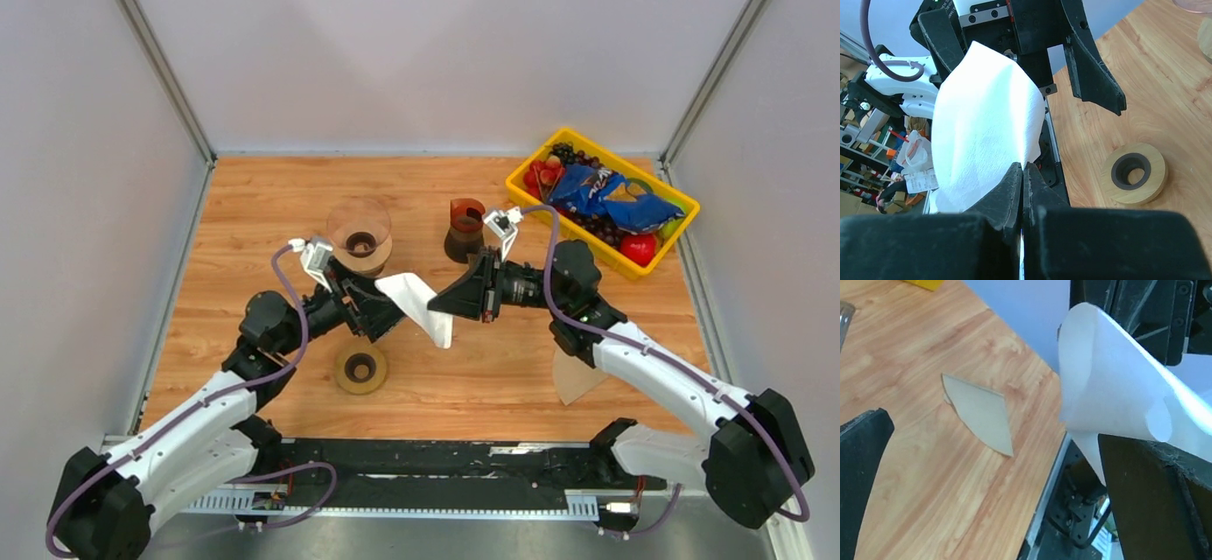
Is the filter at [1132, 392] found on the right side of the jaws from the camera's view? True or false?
true

